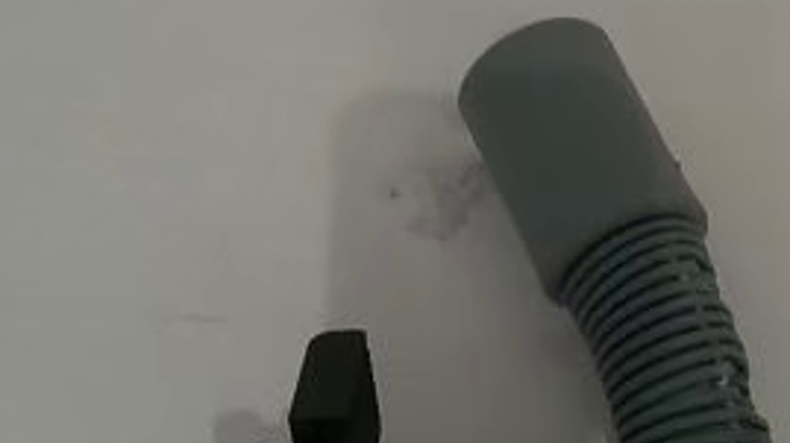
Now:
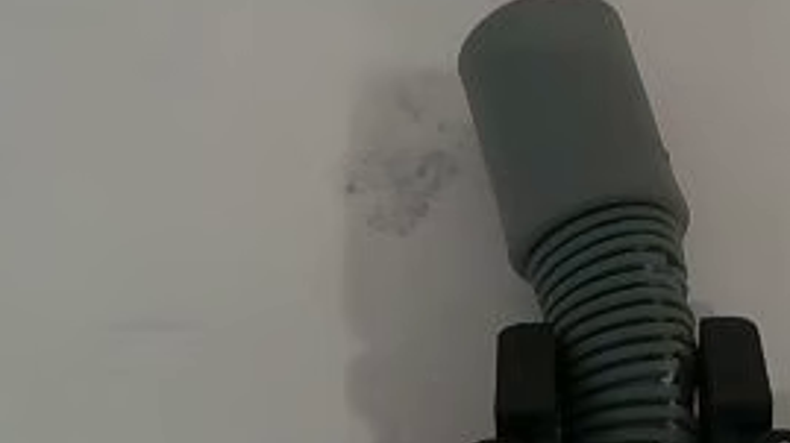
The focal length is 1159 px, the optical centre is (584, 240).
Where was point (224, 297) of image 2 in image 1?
[268, 295]
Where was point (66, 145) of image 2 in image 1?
[114, 139]
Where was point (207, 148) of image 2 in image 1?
[253, 148]
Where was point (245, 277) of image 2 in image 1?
[288, 276]
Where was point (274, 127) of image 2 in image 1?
[320, 131]
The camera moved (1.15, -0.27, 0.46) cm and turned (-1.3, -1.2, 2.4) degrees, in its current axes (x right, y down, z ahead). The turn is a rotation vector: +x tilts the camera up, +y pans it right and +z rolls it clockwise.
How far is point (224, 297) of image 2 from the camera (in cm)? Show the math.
In image 1: (268, 295)
Lens distortion: small
With the camera's turn undone = (268, 295) rotated by (1.3, 1.2, -2.4) degrees = (296, 281)
Shift in x = 296 − 224 = 72 px
Pixels from centre = 296 − 584 = -288 px
Depth = (focal length × move right − pixels from centre × move ahead) ÷ shift = (1159 × 1.15 − (-288) × 0.46) ÷ 72 = (1332.85 − (-132.48)) ÷ 72 = 1465.33 ÷ 72 = 20.4 cm
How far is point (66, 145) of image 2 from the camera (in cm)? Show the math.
In image 1: (114, 139)
Lens distortion: small
With the camera's turn undone = (114, 139) rotated by (1.3, 1.2, -2.4) degrees = (137, 133)
Shift in x = 137 − 66 = 71 px
Pixels from centre = 137 − 584 = -447 px
Depth = (focal length × move right − pixels from centre × move ahead) ÷ shift = (1159 × 1.15 − (-447) × 0.46) ÷ 71 = (1332.85 − (-205.62)) ÷ 71 = 1538.47 ÷ 71 = 21.7 cm
